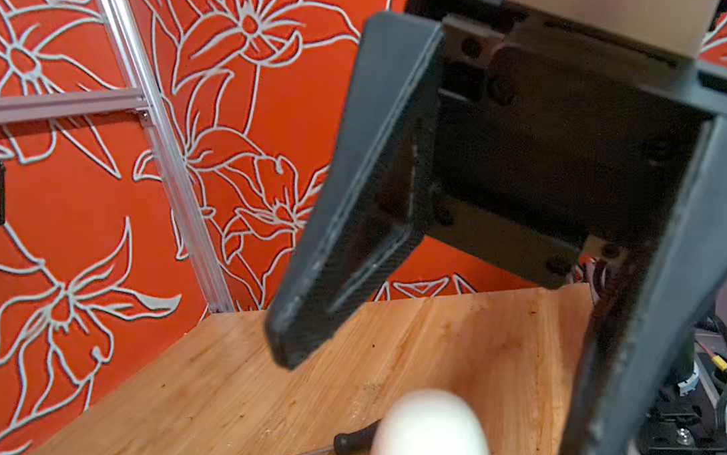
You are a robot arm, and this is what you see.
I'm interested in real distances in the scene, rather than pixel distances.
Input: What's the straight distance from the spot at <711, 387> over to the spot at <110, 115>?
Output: 94.4 centimeters.
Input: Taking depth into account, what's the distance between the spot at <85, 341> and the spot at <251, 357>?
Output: 25.8 centimeters.
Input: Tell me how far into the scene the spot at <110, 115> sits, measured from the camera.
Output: 85.0 centimeters.
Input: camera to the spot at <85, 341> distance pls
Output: 74.6 centimeters.
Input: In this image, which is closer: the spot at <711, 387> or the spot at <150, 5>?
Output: The spot at <711, 387>.
